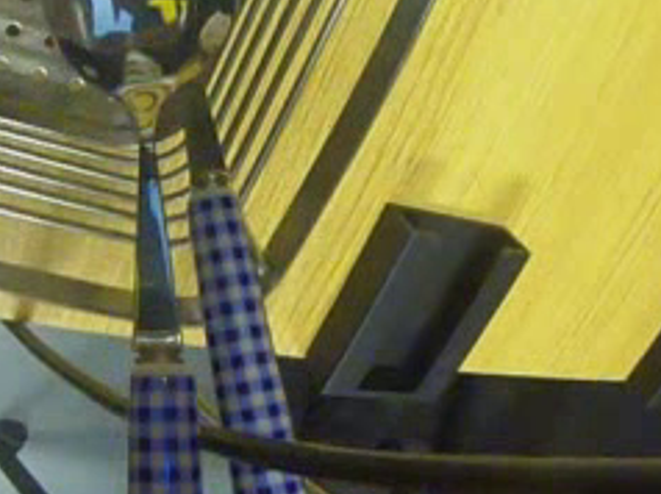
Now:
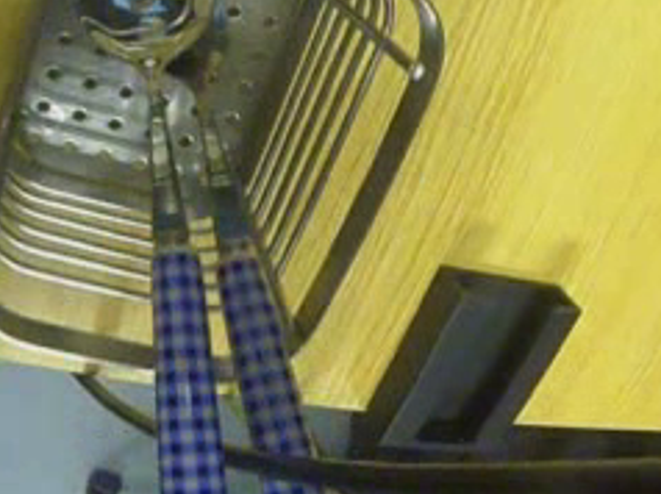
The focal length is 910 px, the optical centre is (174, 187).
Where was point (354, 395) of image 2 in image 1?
[295, 339]
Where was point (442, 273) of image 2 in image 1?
[389, 210]
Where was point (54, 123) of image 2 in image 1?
out of view
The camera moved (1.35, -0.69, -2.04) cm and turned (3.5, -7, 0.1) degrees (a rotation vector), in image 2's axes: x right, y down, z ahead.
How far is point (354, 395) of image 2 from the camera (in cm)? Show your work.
Match in image 1: (295, 339)
Lens distortion: too large to triangulate
Depth by eye ≈ 33.6 cm
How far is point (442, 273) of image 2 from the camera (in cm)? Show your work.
Match in image 1: (389, 210)
Lens distortion: too large to triangulate
Depth by eye ≈ 30.7 cm
